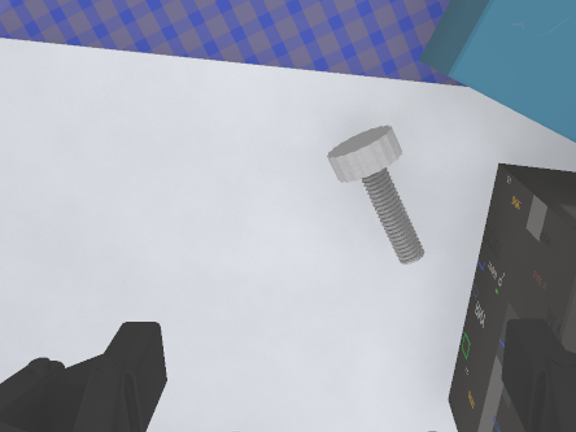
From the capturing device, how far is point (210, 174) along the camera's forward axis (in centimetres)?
25.7

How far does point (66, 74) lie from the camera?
0.247 m

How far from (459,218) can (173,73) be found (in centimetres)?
14.0

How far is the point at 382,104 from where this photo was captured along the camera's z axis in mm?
241

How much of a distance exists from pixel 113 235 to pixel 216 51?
0.097 metres

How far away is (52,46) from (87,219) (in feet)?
0.253

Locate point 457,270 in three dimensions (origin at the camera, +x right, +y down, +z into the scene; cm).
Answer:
(7.8, 2.5, 26.4)

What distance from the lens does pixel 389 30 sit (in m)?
0.233

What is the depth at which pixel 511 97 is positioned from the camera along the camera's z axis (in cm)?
17.4

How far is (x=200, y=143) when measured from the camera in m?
0.253

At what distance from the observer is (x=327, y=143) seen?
0.816ft

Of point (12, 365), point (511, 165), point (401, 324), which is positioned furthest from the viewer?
point (12, 365)

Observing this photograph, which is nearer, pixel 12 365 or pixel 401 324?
pixel 401 324

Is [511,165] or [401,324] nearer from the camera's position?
[511,165]

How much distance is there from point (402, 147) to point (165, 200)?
108mm

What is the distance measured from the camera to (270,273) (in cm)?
27.1

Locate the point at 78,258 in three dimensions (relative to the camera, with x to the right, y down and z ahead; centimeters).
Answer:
(-9.7, 2.0, 27.6)
